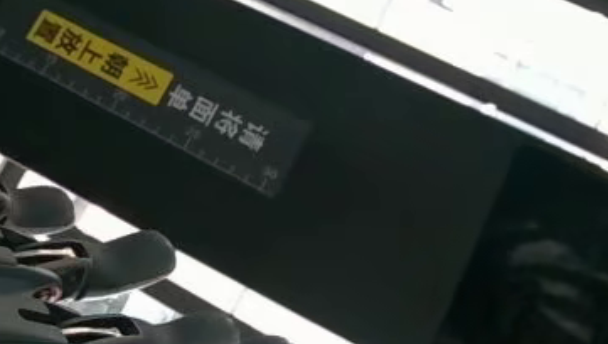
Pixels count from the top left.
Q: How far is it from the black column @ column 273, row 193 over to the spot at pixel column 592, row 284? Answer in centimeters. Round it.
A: 18 cm
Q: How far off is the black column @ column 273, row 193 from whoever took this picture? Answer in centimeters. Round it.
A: 42 cm
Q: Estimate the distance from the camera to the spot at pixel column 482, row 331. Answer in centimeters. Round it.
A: 43 cm
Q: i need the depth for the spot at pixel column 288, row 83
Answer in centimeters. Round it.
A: 43 cm
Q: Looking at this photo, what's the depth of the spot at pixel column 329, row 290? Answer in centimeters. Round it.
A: 42 cm
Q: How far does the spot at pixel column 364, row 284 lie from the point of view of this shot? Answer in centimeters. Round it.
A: 42 cm
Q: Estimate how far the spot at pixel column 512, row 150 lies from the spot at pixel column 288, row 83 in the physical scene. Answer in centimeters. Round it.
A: 13 cm
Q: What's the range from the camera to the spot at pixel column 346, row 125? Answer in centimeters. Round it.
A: 43 cm
